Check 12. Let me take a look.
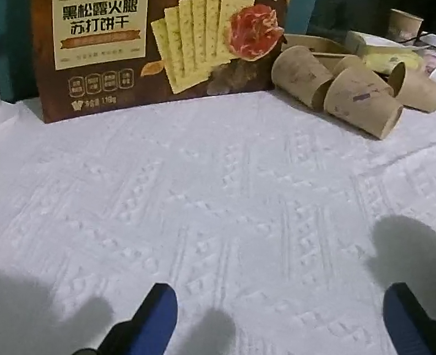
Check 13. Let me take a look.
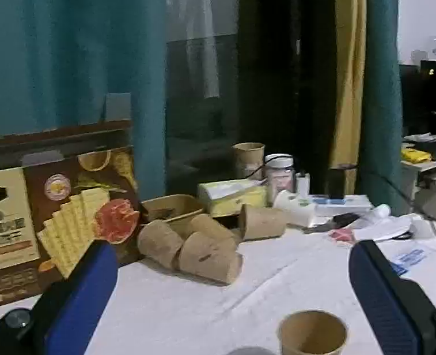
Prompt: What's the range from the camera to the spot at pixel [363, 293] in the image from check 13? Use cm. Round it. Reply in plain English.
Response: The camera sees the spot at pixel [363, 293] in the image from check 13 at a depth of 10 centimetres.

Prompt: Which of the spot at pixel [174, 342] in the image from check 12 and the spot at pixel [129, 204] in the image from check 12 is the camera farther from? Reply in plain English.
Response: As for the spot at pixel [174, 342] in the image from check 12 and the spot at pixel [129, 204] in the image from check 12, the farther away is the spot at pixel [129, 204] in the image from check 12.

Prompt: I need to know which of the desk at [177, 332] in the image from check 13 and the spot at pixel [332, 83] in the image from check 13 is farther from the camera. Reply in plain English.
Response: Seen from the camera, of the desk at [177, 332] in the image from check 13 and the spot at pixel [332, 83] in the image from check 13 the further one is the spot at pixel [332, 83] in the image from check 13.

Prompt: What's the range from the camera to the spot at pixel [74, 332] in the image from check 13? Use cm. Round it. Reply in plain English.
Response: The spot at pixel [74, 332] in the image from check 13 sits 8 centimetres from the camera.

